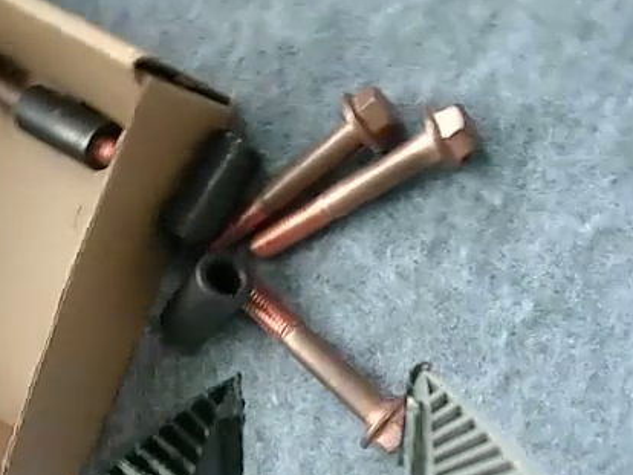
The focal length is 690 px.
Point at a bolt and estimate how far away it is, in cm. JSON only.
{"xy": [445, 139], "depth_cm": 18.2}
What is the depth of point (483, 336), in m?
0.20
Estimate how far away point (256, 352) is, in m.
0.22
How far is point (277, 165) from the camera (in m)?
0.22
